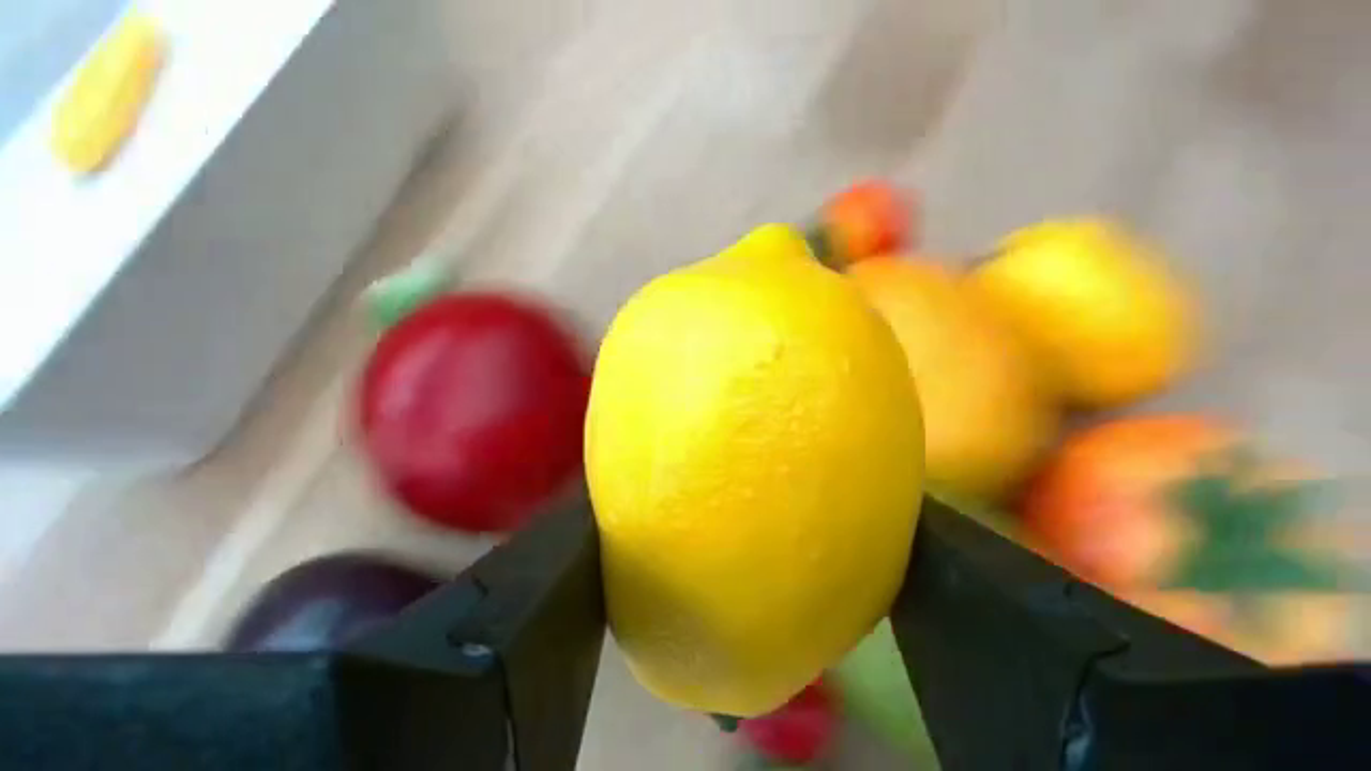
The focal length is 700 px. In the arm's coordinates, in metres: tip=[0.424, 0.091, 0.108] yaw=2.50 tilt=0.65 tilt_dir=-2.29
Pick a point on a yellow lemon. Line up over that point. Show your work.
Yellow lemon: at (755, 429)
Where the gripper would land: (755, 513)
Offset right in the picture: about -0.004 m
Offset up in the picture: about 0.006 m
Picture right, in the arm's axes = (cos(yaw), sin(yaw)) = (cos(2.50), sin(2.50)) = (-0.801, 0.598)
Picture up, in the arm's axes = (-sin(yaw), cos(yaw)) = (-0.598, -0.801)
Move = offset right * picture right + offset up * picture up = -0.004 * (-0.801, 0.598) + 0.006 * (-0.598, -0.801) = (0.000, -0.007) m
Goal = tip + move = (0.424, 0.091) + (0.000, -0.007) = (0.424, 0.084) m
Distance to move = sqrt(0.000^2 + (-0.007)^2) = 0.007 m
Lined up before moving (within 0.02 m)? 0.007 < 0.02, so yes
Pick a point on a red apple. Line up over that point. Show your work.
Red apple: at (474, 392)
Where the gripper would land: (755, 513)
Offset right in the picture: about -0.061 m
Offset up in the picture: about 0.037 m
Picture right, in the arm's axes = (cos(yaw), sin(yaw)) = (cos(2.50), sin(2.50)) = (-0.801, 0.598)
Picture up, in the arm's axes = (-sin(yaw), cos(yaw)) = (-0.598, -0.801)
Move = offset right * picture right + offset up * picture up = -0.061 * (-0.801, 0.598) + 0.037 * (-0.598, -0.801) = (0.027, -0.066) m
Goal = tip + move = (0.424, 0.091) + (0.027, -0.066) = (0.451, 0.025) m
Distance to move = sqrt(0.027^2 + (-0.066)^2) = 0.071 m
Lined up before moving (within 0.02 m)? 0.071 >= 0.02, so no
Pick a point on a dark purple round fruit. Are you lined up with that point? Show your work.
Dark purple round fruit: at (345, 590)
Where the gripper would land: (755, 513)
Offset right in the picture: about -0.093 m
Offset up in the picture: about -0.011 m
Picture right, in the arm's axes = (cos(yaw), sin(yaw)) = (cos(2.50), sin(2.50)) = (-0.801, 0.598)
Picture up, in the arm's axes = (-sin(yaw), cos(yaw)) = (-0.598, -0.801)
Move = offset right * picture right + offset up * picture up = -0.093 * (-0.801, 0.598) + (-0.011) * (-0.598, -0.801) = (0.081, -0.047) m
Goal = tip + move = (0.424, 0.091) + (0.081, -0.047) = (0.505, 0.044) m
Distance to move = sqrt(0.081^2 + (-0.047)^2) = 0.094 m
Lined up (within 0.02 m)? 0.094 >= 0.02, so no
